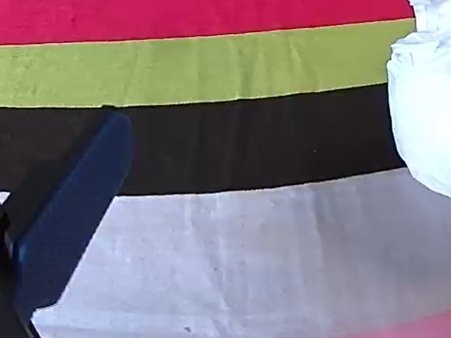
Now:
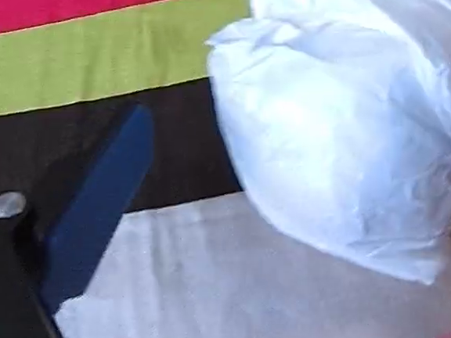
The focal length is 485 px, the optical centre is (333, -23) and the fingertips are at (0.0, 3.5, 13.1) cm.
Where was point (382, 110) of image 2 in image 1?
out of view
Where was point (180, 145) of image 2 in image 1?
[335, 135]
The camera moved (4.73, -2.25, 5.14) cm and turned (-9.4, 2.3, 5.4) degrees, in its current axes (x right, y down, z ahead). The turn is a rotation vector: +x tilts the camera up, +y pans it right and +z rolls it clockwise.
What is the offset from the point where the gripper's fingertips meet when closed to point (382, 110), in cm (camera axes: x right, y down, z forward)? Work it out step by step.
Same point in image 1: out of view, so can't triangulate
Depth ≈ 10.2 cm
Right of the camera = (x - centre x) × depth / focal length = (382 - 333) × 10.2 / 485 = 1.0 cm
Down from the camera = (y - centre y) × depth / focal length = (110 - (-23)) × 10.2 / 485 = 2.8 cm
Offset = (right, down, depth) - fingertips = (1.0, 2.8, 10.2) - (0.0, 3.5, 13.1) = (1.0, -0.7, -2.9) cm
Would the fingertips close on that exact spot? maybe
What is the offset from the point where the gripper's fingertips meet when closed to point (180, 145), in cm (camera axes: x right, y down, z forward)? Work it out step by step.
Same point in image 1: (335, 135)
Lens distortion: too large to triangulate
Depth ≈ 14.6 cm
Right of the camera ≈ -5.0 cm
Down from the camera ≈ 5.5 cm
Offset = (right, down, depth) - fingertips = (-5.0, 5.5, 14.6) - (0.0, 3.5, 13.1) = (-5.0, 2.0, 1.5) cm
Would the fingertips close on that exact spot? no
